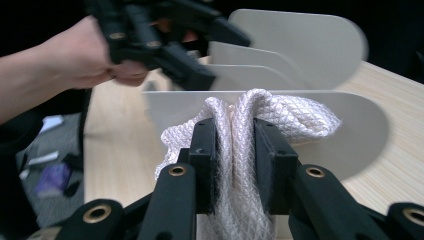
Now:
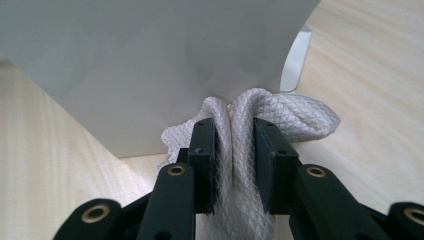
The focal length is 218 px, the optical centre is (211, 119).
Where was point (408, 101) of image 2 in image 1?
hidden
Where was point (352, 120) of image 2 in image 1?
hidden
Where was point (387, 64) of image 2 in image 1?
[377, 186]
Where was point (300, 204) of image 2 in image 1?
on the gripper
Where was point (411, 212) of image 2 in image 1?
on the gripper
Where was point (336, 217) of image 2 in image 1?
on the gripper
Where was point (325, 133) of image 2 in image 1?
moved
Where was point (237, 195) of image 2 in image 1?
moved
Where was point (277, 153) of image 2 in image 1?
on the gripper
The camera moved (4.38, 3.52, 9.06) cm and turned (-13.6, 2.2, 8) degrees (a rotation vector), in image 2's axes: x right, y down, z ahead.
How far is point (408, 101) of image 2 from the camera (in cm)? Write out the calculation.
Same point in image 1: hidden, so can't triangulate
Estimated depth ~ 15.5 cm
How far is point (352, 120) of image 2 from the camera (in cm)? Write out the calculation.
Same point in image 1: hidden, so can't triangulate
Estimated depth ~ 15.2 cm
